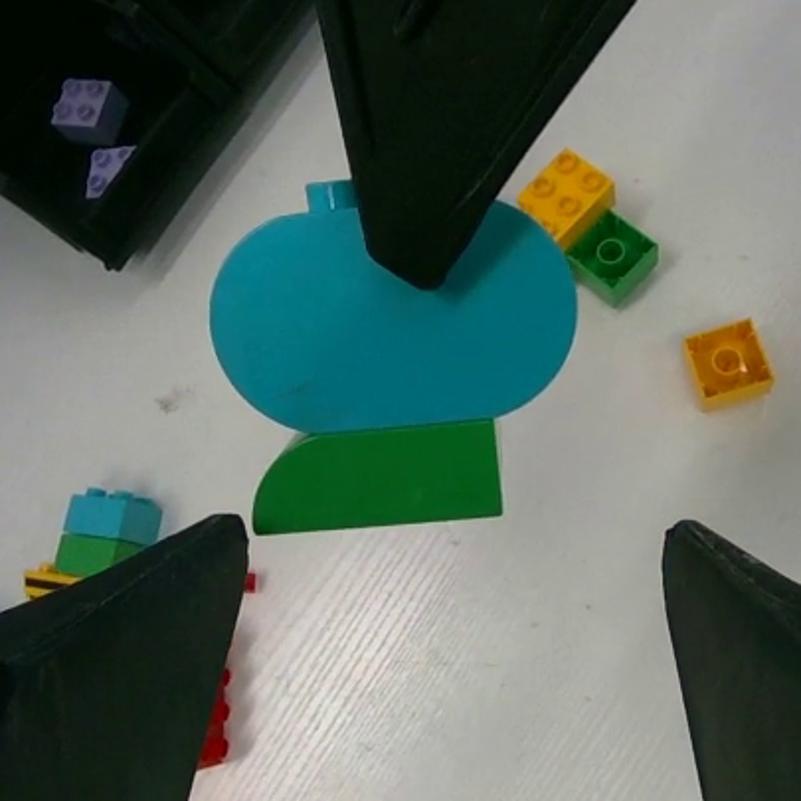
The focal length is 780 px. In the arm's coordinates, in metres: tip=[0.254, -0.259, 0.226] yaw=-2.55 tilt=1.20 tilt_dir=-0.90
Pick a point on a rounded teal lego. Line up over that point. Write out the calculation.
Rounded teal lego: pixel (323, 341)
Spot straight below the gripper: (448, 534)
Gap right in the picture ≈ -0.015 m
Gap up in the picture ≈ 0.027 m
Picture right, in the arm's axes = (cos(yaw), sin(yaw)) = (cos(-2.55), sin(-2.55)) = (-0.830, -0.558)
Picture up, in the arm's axes = (-sin(yaw), cos(yaw)) = (0.558, -0.830)
Move = gap right × picture right + gap up × picture up = -0.015 × (-0.830, -0.558) + 0.027 × (0.558, -0.830) = (0.028, -0.014) m
Goal = tip + move = (0.254, -0.259) + (0.028, -0.014) = (0.282, -0.273) m
Length of the move = √(0.028² + (-0.014)²) = 0.031 m
Lined up already (within 0.02 m)? 0.031 ≥ 0.02, so no
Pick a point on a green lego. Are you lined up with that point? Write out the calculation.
Green lego: pixel (614, 258)
Spot straight below the gripper: (448, 534)
Gap right in the picture ≈ 0.035 m
Gap up in the picture ≈ 0.173 m
Picture right, in the arm's axes = (cos(yaw), sin(yaw)) = (cos(-2.55), sin(-2.55)) = (-0.830, -0.558)
Picture up, in the arm's axes = (-sin(yaw), cos(yaw)) = (0.558, -0.830)
Move = gap right × picture right + gap up × picture up = 0.035 × (-0.830, -0.558) + 0.173 × (0.558, -0.830) = (0.067, -0.163) m
Goal = tip + move = (0.254, -0.259) + (0.067, -0.163) = (0.321, -0.422) m
Length of the move = √(0.067² + (-0.163)²) = 0.176 m
Lined up (within 0.02 m)? 0.176 ≥ 0.02, so no
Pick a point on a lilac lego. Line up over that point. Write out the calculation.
Lilac lego: pixel (91, 107)
Spot straight below the gripper: (448, 534)
Gap right in the picture ≈ -0.261 m
Gap up in the picture ≈ 0.296 m
Picture right, in the arm's axes = (cos(yaw), sin(yaw)) = (cos(-2.55), sin(-2.55)) = (-0.830, -0.558)
Picture up, in the arm's axes = (-sin(yaw), cos(yaw)) = (0.558, -0.830)
Move = gap right × picture right + gap up × picture up = -0.261 × (-0.830, -0.558) + 0.296 × (0.558, -0.830) = (0.382, -0.100) m
Goal = tip + move = (0.254, -0.259) + (0.382, -0.100) = (0.636, -0.359) m
Length of the move = √(0.382² + (-0.100)²) = 0.395 m
Lined up already (within 0.02 m)? 0.395 ≥ 0.02, so no
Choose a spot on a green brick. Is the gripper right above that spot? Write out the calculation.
Green brick: pixel (82, 554)
Spot straight below the gripper: (448, 534)
Gap right in the picture ≈ -0.223 m
Gap up in the picture ≈ 0.033 m (measured parallel to the ground, though from here the point appears below the landing spot)
Picture right, in the arm's axes = (cos(yaw), sin(yaw)) = (cos(-2.55), sin(-2.55)) = (-0.830, -0.558)
Picture up, in the arm's axes = (-sin(yaw), cos(yaw)) = (0.558, -0.830)
Move = gap right × picture right + gap up × picture up = -0.223 × (-0.830, -0.558) + 0.033 × (0.558, -0.830) = (0.204, 0.097) m
Goal = tip + move = (0.254, -0.259) + (0.204, 0.097) = (0.458, -0.162) m
Length of the move = √(0.204² + 0.097²) = 0.226 m
Lined up (within 0.02 m)? 0.226 ≥ 0.02, so no
